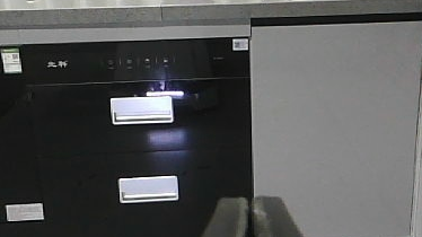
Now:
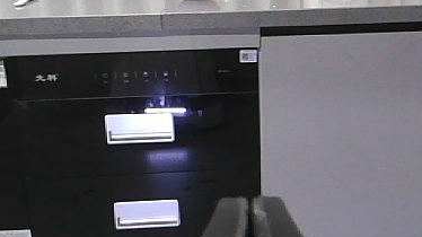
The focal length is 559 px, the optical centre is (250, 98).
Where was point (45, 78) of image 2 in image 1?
[56, 64]
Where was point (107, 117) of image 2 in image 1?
[112, 100]
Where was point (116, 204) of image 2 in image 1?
[121, 180]
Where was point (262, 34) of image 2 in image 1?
[252, 24]
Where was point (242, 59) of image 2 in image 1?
[234, 47]
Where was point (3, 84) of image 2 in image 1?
[18, 69]
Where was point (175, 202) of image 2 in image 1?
[174, 178]
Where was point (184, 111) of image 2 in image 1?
[182, 94]
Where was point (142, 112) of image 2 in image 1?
[144, 95]
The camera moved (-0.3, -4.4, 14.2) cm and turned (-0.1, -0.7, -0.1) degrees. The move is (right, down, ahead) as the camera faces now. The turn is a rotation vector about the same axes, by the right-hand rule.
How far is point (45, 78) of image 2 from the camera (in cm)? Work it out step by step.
In image 1: (56, 64)
Lens distortion: small
With the camera's turn undone = (56, 64) rotated by (0.1, 0.7, 0.1) degrees = (64, 63)
Parallax in x = 64 - 45 = 19 px
Pixels from centre = 64 - 250 = -186 px
Depth = (focal length * move right - pixels from centre * move ahead) / parallax = (559 * (-0.3) - (-186) * 14.2) / 19 = (-167.7 - (-2641.2)) / 19 = 2473.5 / 19 = 130.2 cm
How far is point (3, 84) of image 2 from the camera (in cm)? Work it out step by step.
In image 1: (18, 69)
Lens distortion: small
With the camera's turn undone = (18, 69) rotated by (0.1, 0.7, 0.1) degrees = (26, 68)
Parallax in x = 26 - 3 = 23 px
Pixels from centre = 26 - 250 = -224 px
Depth = (focal length * move right - pixels from centre * move ahead) / parallax = (559 * (-0.3) - (-224) * 14.2) / 23 = (-167.7 - (-3180.8)) / 23 = 3013.1 / 23 = 131.0 cm
